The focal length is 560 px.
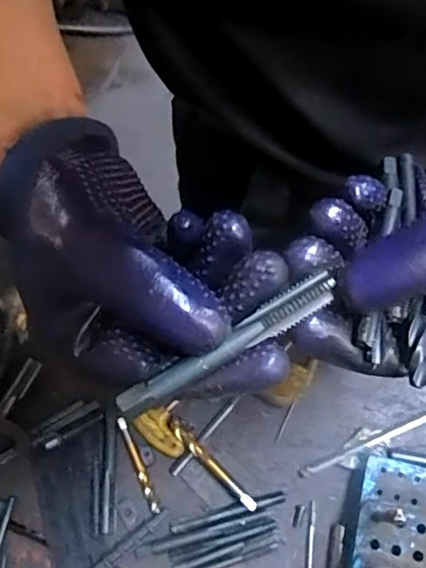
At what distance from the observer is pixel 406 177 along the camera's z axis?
0.870 ft

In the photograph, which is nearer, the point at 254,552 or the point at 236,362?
the point at 236,362

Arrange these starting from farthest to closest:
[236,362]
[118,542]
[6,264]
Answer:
[6,264], [118,542], [236,362]

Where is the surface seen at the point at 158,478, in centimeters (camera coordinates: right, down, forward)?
(-3.7, 13.5, 39.3)

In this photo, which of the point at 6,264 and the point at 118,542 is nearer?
the point at 118,542

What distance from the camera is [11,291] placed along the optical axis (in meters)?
0.456

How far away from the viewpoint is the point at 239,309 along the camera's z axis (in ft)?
0.730

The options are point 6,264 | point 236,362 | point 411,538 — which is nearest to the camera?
point 236,362

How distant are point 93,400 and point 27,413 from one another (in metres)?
0.051

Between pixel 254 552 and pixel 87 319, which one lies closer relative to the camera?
pixel 87 319

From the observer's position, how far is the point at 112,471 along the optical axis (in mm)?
394

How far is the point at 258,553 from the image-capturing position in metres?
0.366

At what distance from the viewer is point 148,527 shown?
1.230 feet

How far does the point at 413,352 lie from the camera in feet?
0.728

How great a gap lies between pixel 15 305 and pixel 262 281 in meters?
0.288

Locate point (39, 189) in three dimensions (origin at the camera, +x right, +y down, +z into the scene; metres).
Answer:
(-0.068, -0.037, 0.226)

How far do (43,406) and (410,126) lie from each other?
316 millimetres

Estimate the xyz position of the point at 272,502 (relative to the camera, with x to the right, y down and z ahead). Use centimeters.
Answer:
(4.0, 14.6, 37.7)

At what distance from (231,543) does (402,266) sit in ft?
0.824

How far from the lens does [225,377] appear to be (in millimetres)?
218

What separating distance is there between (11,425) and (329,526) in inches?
9.13

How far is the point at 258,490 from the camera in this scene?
0.385 metres

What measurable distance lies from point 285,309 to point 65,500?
0.261 meters
